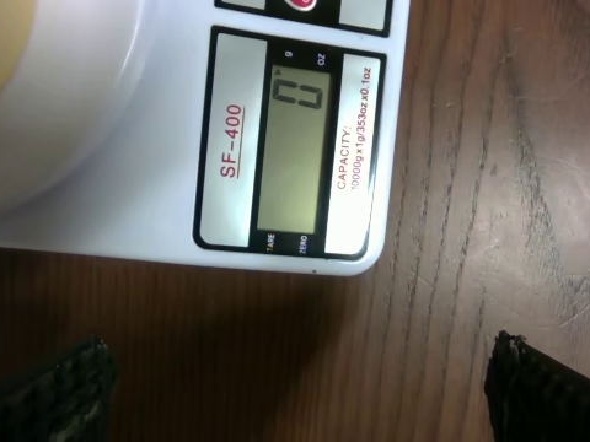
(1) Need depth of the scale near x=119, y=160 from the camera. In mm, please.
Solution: about 121 millimeters
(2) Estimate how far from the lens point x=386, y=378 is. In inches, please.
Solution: about 5.9 inches
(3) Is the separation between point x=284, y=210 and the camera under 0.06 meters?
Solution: nope
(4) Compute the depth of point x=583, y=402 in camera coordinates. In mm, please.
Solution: about 66 millimeters
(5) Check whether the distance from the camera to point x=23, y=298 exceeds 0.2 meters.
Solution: nope
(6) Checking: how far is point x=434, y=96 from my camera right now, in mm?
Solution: about 147 millimeters
